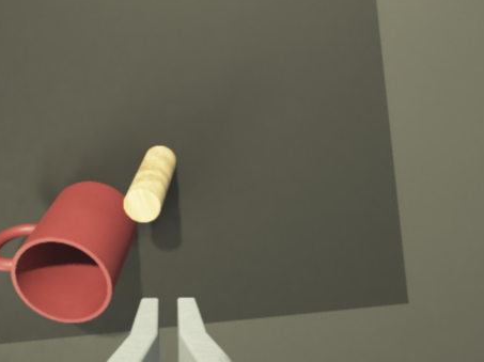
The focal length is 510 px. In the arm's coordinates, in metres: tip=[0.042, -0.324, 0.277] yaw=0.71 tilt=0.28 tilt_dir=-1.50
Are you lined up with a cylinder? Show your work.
Cylinder: pixel (150, 185)
Where the gripper would land: (225, 76)
Gap right in the picture ≈ -0.045 m
Gap up in the picture ≈ -0.058 m
Picture right, in the arm's axes = (cos(yaw), sin(yaw)) = (cos(0.71), sin(0.71)) = (0.758, 0.652)
Picture up, in the arm's axes = (-sin(yaw), cos(yaw)) = (-0.652, 0.758)
Move = gap right * picture right + gap up * picture up = -0.045 * (0.758, 0.652) + (-0.058) * (-0.652, 0.758) = (0.004, -0.073) m
Target = tip + move = (0.042, -0.324) + (0.004, -0.073) = (0.046, -0.397) m
Distance to move = sqrt(0.004^2 + (-0.073)^2) = 0.073 m
Lined up (within 0.02 m)? 0.073 >= 0.02, so no
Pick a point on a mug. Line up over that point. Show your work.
Mug: pixel (64, 267)
Where the gripper would land: (225, 76)
Gap right in the picture ≈ -0.128 m
Gap up in the picture ≈ -0.160 m
Picture right, in the arm's axes = (cos(yaw), sin(yaw)) = (cos(0.71), sin(0.71)) = (0.758, 0.652)
Picture up, in the arm's axes = (-sin(yaw), cos(yaw)) = (-0.652, 0.758)
Move = gap right * picture right + gap up * picture up = -0.128 * (0.758, 0.652) + (-0.160) * (-0.652, 0.758) = (0.007, -0.205) m
Target = tip + move = (0.042, -0.324) + (0.007, -0.205) = (0.049, -0.529) m
Distance to move = sqrt(0.007^2 + (-0.205)^2) = 0.205 m
Lined up to begin with (within 0.02 m)? 0.205 >= 0.02, so no
